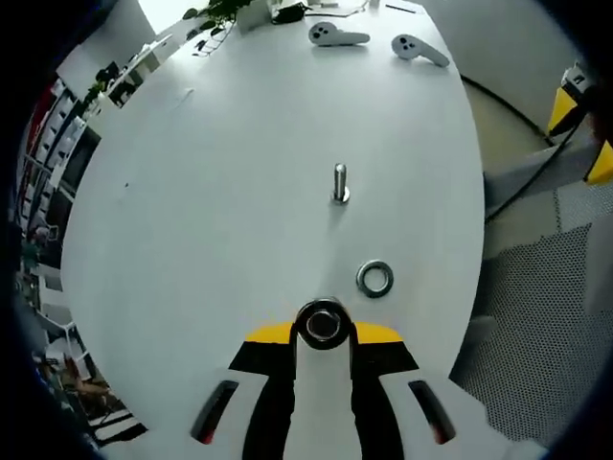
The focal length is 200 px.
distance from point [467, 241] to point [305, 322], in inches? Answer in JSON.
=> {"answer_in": 7.8}
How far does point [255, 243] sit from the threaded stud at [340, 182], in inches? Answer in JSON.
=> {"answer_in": 4.3}
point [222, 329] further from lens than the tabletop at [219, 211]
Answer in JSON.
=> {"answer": false}
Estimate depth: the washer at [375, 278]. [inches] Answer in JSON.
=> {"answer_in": 7.4}
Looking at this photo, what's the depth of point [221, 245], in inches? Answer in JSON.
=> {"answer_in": 8.2}
